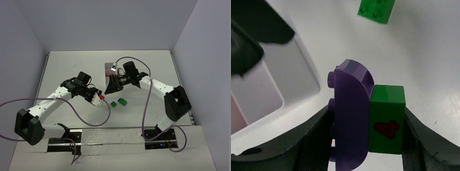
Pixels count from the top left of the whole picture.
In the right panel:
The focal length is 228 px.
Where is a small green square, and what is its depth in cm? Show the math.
Position in the image: (376, 4)
Opposite edges: (361, 1), (391, 9)
Apparent size = √((391 − 361)² + (9 − 1)²) = 31 px
Actual size ≈ 3.5 cm
Distance = focal length × actual size ÷ apparent size = 228 × 3.5 ÷ 31 = 25.7 cm
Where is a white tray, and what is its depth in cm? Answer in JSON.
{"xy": [301, 73], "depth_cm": 30.8}
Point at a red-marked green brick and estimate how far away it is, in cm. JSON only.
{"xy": [387, 122], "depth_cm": 12.5}
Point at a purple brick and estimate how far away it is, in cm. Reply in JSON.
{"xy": [350, 117], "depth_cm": 12.4}
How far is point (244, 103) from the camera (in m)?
0.273
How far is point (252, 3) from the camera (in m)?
0.153
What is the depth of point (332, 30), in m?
0.297
